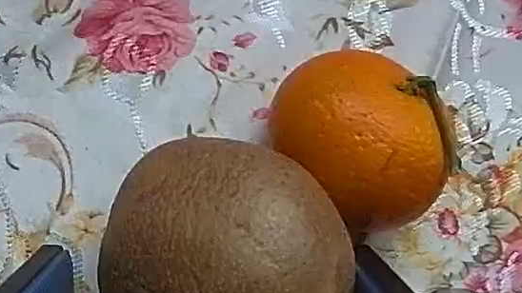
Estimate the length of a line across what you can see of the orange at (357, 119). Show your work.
True size ≈ 4.2 cm
Edges: (304, 62), (434, 202)
Size in the image = sqrt((434 - 304)^2 + (202 - 62)^2) = 191 px
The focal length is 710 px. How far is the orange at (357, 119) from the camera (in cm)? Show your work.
Distance from the camera = focal length * true size / size in the image = 710 * 4.2 / 191 = 15.6 cm
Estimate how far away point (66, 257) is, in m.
0.14
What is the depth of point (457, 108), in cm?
18.6
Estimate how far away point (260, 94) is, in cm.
17.8
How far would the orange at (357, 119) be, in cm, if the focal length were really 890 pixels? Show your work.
Distance from the camera = focal length * true size / size in the image = 890 * 4.2 / 191 = 19.6 cm
